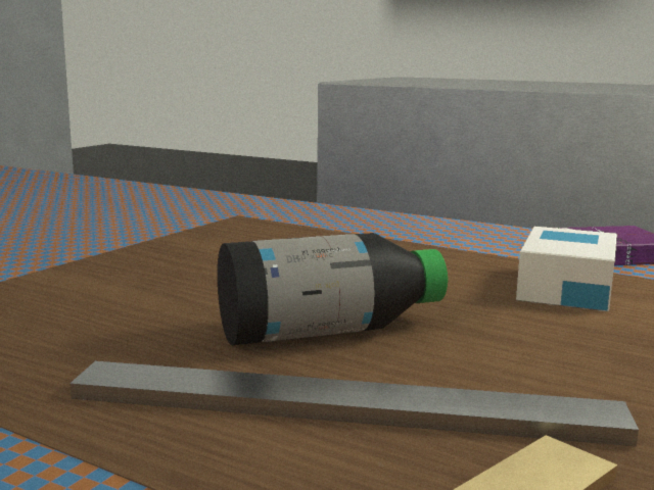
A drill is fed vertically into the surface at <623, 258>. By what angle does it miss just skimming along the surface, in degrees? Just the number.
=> 1
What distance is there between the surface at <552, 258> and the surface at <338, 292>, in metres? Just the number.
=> 0.151
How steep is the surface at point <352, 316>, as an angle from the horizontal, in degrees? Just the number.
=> 66
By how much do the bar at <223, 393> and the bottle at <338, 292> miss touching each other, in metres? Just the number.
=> 0.032
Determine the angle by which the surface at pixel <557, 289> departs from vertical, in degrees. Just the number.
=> 0
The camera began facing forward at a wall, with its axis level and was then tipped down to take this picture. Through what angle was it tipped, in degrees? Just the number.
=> 14
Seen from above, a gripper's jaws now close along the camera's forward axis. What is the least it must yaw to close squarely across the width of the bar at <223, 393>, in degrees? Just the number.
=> 9
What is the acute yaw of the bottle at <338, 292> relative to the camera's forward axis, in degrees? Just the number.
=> 71
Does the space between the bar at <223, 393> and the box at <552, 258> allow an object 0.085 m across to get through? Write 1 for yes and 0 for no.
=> 1
